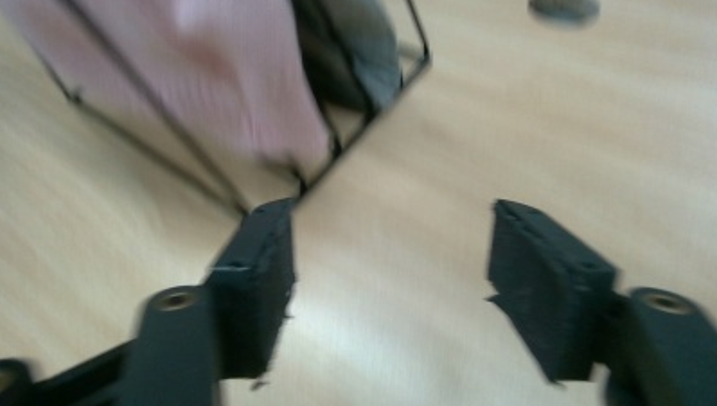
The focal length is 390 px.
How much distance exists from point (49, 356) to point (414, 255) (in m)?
0.168

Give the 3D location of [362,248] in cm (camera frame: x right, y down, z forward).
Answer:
(0.2, 2.2, 18.5)

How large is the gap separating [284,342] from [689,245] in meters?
0.186

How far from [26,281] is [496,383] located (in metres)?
0.225

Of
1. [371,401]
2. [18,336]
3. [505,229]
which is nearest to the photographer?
[505,229]

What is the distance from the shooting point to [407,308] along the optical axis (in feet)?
0.540

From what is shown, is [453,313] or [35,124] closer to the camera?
[453,313]

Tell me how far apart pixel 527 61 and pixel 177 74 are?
0.209m

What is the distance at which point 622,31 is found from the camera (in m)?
0.261

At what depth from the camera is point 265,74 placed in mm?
146

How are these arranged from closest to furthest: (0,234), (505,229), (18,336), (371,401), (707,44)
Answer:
(505,229), (371,401), (18,336), (0,234), (707,44)

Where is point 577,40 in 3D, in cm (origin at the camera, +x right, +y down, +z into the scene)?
(14.7, -10.9, 25.9)

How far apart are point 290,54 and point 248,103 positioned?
2.5 cm

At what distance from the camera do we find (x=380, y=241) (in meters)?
0.186

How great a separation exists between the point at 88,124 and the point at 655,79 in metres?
0.355

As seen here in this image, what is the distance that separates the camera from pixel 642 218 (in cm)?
18.6

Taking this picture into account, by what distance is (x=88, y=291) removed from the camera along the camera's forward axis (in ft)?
0.614

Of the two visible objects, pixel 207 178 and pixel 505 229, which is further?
pixel 207 178

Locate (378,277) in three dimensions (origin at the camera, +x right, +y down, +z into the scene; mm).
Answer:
(9, 33, 174)

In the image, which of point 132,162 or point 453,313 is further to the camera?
point 132,162

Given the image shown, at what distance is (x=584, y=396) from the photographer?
0.142 m

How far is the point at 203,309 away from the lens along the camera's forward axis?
6.4 cm

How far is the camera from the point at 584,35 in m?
0.262
